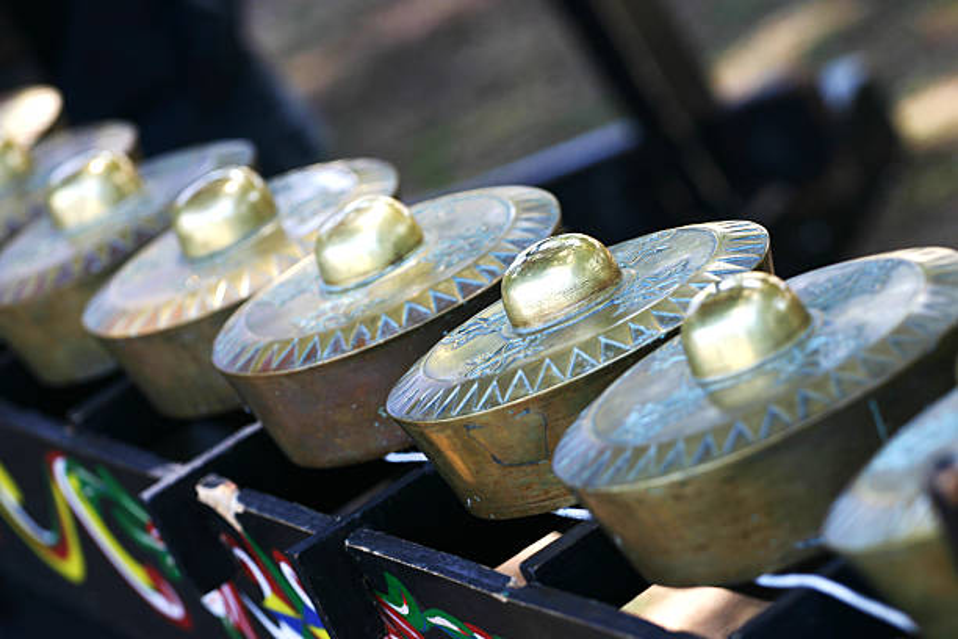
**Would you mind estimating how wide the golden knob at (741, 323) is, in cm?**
Approximately 5.5 centimeters.

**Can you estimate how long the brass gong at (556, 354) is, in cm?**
Estimated 20.1 centimeters.

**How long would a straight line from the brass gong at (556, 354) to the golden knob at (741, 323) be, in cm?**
Around 13.0 centimeters, point to point.

